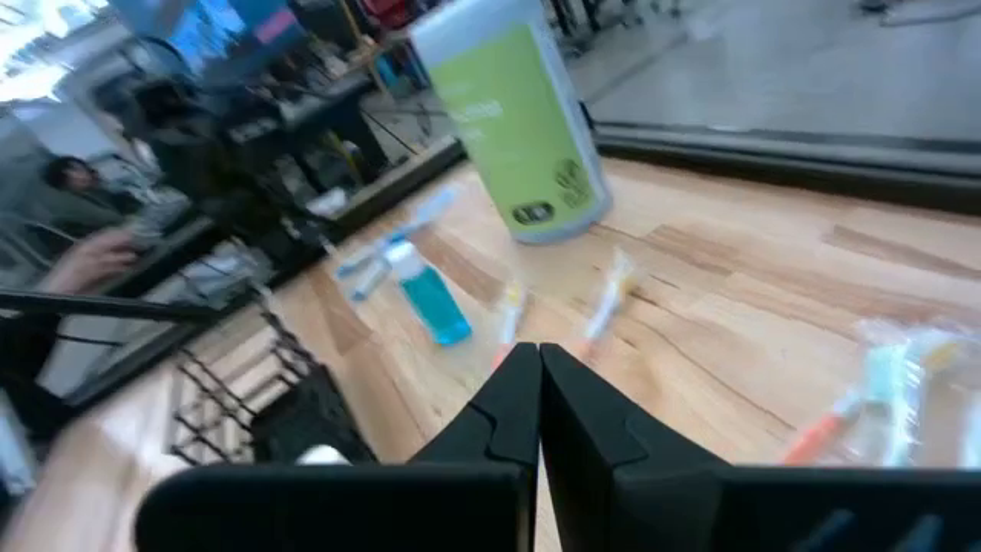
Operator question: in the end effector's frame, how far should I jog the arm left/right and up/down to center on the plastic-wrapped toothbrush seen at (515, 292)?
right: 1.1 centimetres, down: 10.7 centimetres
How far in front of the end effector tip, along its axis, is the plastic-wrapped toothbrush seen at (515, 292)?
30.4 centimetres
